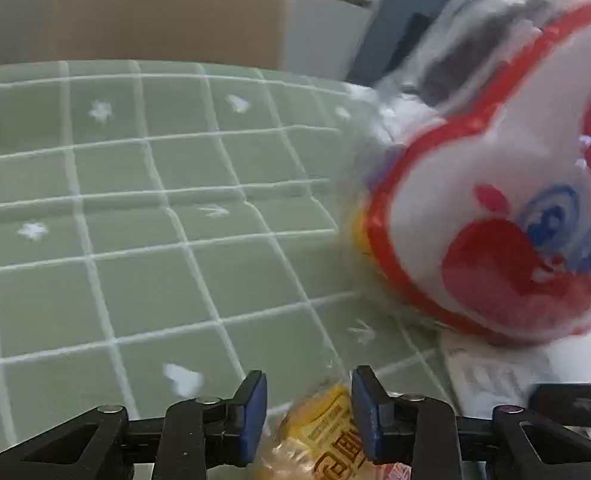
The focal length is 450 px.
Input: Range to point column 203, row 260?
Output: ~8.6 inches
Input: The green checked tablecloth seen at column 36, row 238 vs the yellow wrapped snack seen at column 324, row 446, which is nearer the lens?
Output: the yellow wrapped snack
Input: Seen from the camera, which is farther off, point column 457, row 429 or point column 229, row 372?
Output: point column 229, row 372
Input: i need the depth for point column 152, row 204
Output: ~9.2 inches
